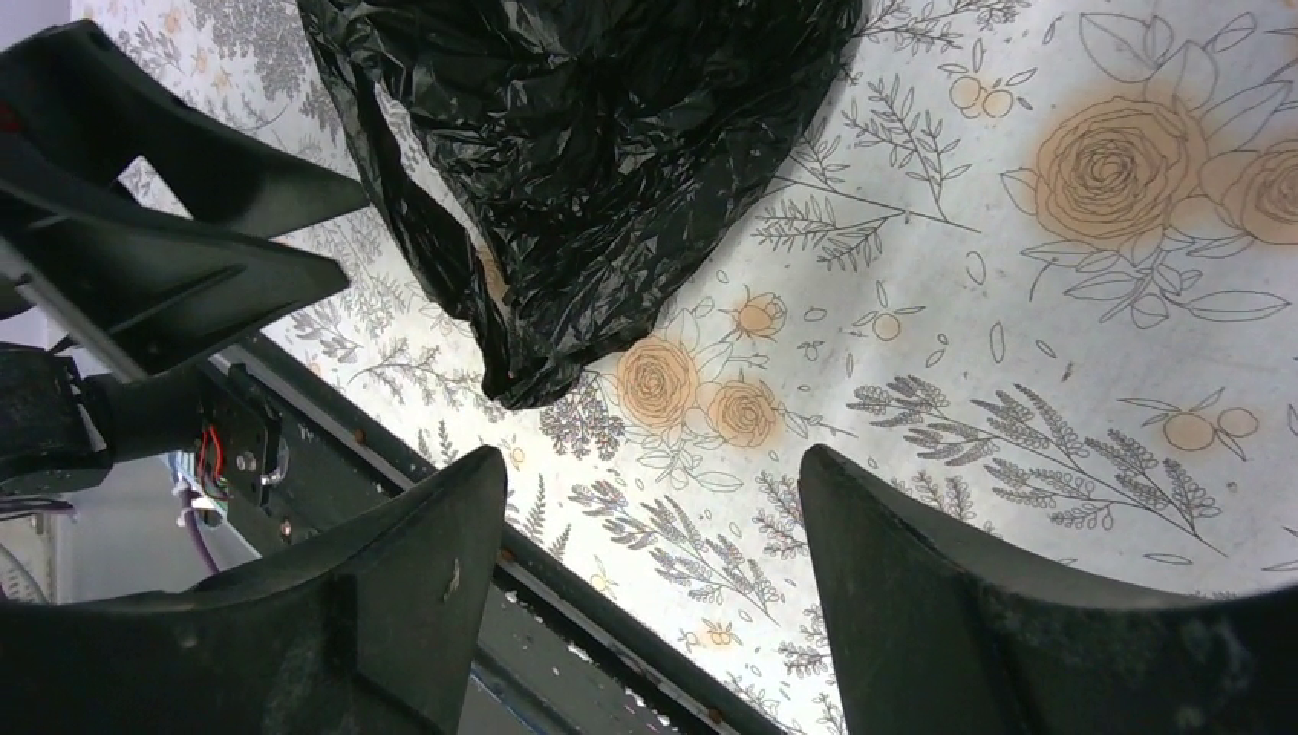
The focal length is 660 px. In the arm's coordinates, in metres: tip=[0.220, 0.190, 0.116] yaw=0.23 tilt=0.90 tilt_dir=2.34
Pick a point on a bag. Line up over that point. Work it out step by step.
Bag: pixel (609, 115)
Where the gripper would land: (820, 388)
Offset right in the image: about -0.073 m
Offset up in the image: about 0.099 m
Image right, in the arm's axes = (cos(yaw), sin(yaw)) = (cos(0.23), sin(0.23)) = (0.974, 0.228)
Image up, in the arm's axes = (-sin(yaw), cos(yaw)) = (-0.228, 0.974)
Move = offset right * image right + offset up * image up = -0.073 * (0.974, 0.228) + 0.099 * (-0.228, 0.974) = (-0.094, 0.080) m
Goal = tip + move = (0.220, 0.190) + (-0.094, 0.080) = (0.126, 0.270) m
Length of the move = sqrt((-0.094)^2 + 0.080^2) = 0.123 m
Lined up to begin with (within 0.02 m)? 0.123 >= 0.02, so no
